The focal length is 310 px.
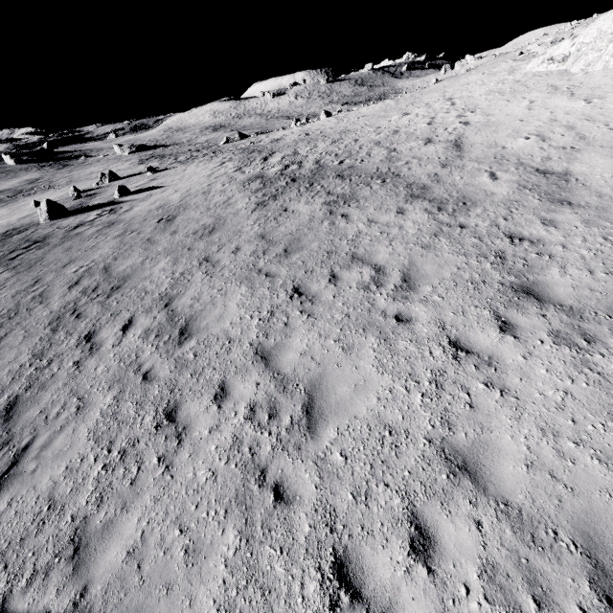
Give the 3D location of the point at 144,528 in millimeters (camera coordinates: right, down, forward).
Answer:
(-2468, 3371, 4660)

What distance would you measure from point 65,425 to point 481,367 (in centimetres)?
827

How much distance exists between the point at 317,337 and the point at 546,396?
4.15m

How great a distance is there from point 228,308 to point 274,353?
2256mm

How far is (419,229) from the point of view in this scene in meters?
9.37

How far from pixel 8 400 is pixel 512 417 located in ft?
34.1

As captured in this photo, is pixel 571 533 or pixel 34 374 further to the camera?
pixel 34 374

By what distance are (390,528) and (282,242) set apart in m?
8.47

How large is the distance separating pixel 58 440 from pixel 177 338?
117 inches

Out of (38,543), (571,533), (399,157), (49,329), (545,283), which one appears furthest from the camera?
(399,157)

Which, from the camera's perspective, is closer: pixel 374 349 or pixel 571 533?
pixel 571 533

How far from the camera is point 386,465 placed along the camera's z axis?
15.3 ft

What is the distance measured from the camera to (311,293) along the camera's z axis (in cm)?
806

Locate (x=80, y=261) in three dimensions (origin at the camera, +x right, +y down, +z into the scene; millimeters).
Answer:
(-9004, -1778, 12234)

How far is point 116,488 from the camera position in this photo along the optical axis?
5188mm

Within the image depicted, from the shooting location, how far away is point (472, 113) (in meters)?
17.8

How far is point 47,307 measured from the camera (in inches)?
387

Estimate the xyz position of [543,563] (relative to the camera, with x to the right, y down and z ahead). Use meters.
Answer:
(2.75, 2.99, 3.56)

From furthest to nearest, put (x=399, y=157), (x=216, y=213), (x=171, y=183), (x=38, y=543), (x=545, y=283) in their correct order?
(x=171, y=183) > (x=399, y=157) > (x=216, y=213) > (x=545, y=283) > (x=38, y=543)

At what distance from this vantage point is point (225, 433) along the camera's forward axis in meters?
5.58

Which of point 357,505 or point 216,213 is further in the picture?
point 216,213

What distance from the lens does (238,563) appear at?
13.6 ft

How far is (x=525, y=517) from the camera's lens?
12.8 ft
